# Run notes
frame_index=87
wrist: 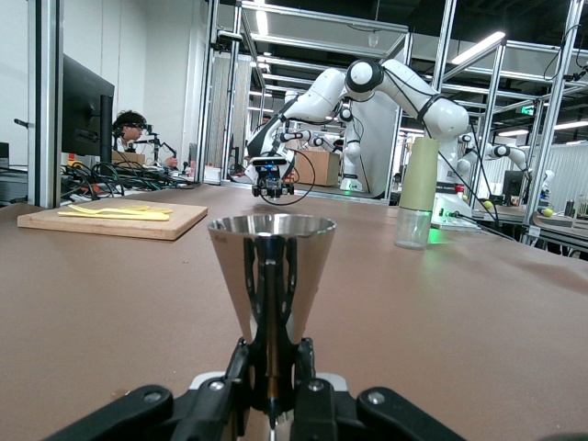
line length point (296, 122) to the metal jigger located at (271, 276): 117.9 centimetres
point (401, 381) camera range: 24.7 centimetres
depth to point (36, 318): 27.6 centimetres
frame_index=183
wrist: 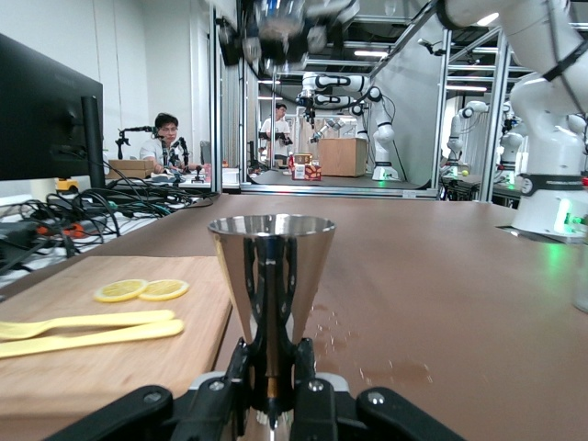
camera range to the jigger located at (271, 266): 11.3 centimetres
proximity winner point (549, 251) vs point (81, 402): point (81, 402)
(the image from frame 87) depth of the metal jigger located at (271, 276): 12.0 centimetres
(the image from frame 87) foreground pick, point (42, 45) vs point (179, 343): point (179, 343)
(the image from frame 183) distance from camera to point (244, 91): 207.1 centimetres
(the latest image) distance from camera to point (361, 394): 11.3 centimetres
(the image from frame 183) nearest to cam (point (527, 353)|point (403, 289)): point (527, 353)
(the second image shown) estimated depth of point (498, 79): 143.7 centimetres
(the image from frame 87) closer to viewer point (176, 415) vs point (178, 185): point (176, 415)
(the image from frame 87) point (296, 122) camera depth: 123.9 centimetres
